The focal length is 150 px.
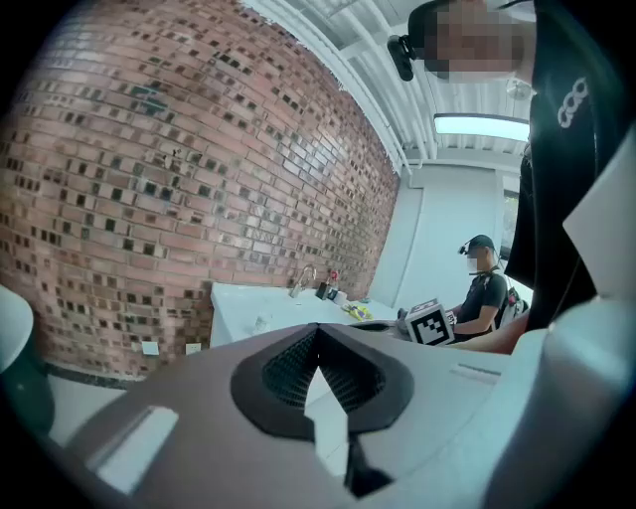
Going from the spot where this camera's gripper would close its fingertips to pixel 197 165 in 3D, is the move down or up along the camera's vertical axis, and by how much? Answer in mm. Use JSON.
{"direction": "up", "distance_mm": 421}

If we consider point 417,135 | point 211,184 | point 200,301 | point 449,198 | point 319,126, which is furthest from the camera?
point 449,198

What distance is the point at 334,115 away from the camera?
89.2cm

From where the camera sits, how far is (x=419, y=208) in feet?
5.742

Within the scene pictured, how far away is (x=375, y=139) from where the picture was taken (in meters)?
1.310

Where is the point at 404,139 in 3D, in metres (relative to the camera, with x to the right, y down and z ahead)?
(1.244, -1.603, 1.683)

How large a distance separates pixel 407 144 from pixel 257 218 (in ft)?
7.789

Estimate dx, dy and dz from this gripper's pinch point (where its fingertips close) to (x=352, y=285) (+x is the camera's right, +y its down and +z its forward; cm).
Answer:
(38.1, 33.7, 155.1)

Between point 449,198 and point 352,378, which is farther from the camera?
point 449,198

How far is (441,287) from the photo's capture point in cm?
141.6

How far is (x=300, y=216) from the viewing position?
937mm

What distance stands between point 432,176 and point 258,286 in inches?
96.77

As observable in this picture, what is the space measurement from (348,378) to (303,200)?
0.944 m

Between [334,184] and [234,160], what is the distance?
711 millimetres

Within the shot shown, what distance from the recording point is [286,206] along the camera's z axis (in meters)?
0.850

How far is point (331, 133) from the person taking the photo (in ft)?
3.021

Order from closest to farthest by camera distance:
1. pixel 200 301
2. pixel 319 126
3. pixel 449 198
pixel 200 301
pixel 319 126
pixel 449 198

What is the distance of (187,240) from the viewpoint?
0.540 m

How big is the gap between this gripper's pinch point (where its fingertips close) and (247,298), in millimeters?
758

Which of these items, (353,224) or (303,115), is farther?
(353,224)

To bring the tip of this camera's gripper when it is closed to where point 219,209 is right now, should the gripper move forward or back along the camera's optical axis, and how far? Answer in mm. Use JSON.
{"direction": "forward", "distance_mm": 497}

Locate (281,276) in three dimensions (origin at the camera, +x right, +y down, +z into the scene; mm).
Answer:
(-236, 166, 956)

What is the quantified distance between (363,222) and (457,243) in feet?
3.895

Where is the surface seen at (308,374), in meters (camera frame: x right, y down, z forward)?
(-0.006, 0.084, 0.086)

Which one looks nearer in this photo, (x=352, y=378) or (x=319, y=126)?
(x=352, y=378)

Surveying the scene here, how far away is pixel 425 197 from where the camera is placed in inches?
67.19

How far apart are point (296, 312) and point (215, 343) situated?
1.475ft
